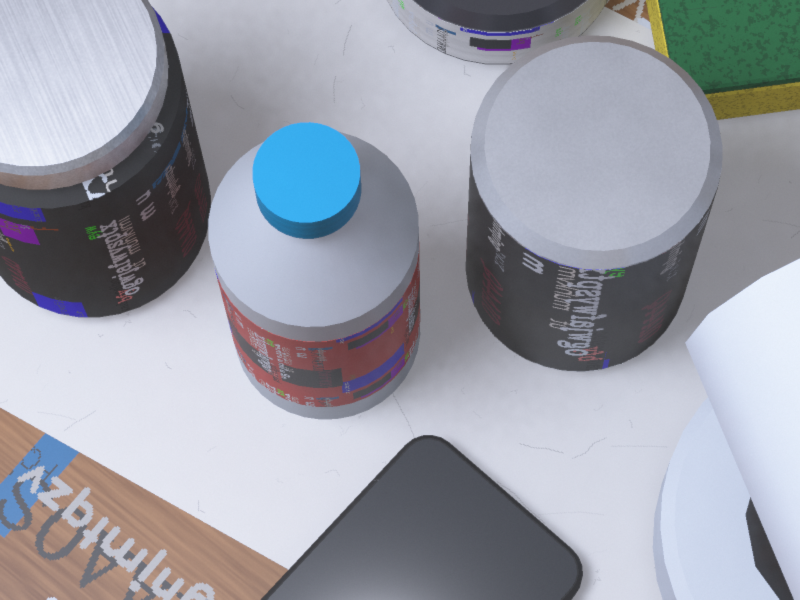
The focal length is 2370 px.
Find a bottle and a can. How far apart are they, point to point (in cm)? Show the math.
Bottle: at (319, 270), depth ≈ 67.5 cm
Can: at (588, 200), depth ≈ 68.6 cm
Gap across the image ≈ 8.0 cm
Depth gap = 68.6 - 67.5 = 1.1 cm
Straight-line distance = √(gap across the image² + depth gap²) = √(8.0² + 1.1²) = 8.1 cm
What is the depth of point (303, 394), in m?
0.755
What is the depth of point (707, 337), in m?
0.648
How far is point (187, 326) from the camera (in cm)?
79.1
